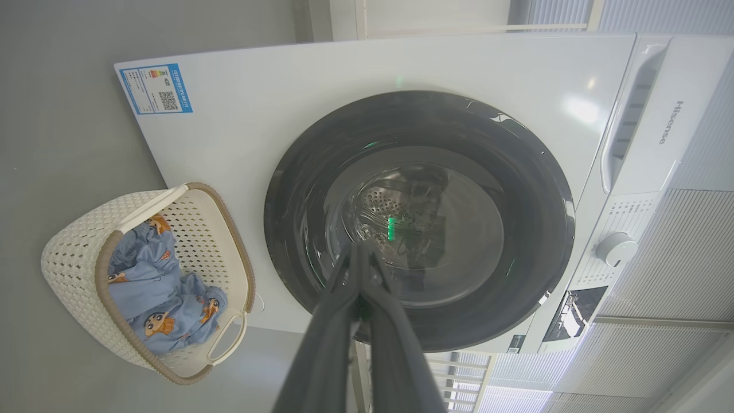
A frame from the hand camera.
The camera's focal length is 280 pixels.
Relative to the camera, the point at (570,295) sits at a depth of 19.8 in.
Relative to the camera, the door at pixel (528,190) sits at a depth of 15.2 in.
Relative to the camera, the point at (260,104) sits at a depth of 15.3 in.
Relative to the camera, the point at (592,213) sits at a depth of 16.6 in.
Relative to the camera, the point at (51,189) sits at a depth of 13.1 in.
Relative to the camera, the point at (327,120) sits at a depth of 14.4 in.
